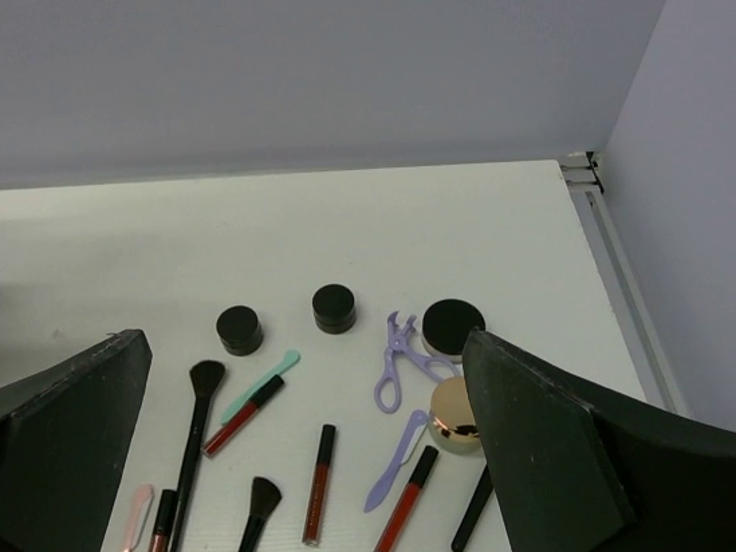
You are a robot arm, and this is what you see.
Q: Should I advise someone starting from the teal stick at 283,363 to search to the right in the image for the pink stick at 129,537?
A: No.
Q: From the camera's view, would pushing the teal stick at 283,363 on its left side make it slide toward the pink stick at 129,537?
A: No.
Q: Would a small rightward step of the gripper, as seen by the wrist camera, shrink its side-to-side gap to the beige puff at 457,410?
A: Yes.
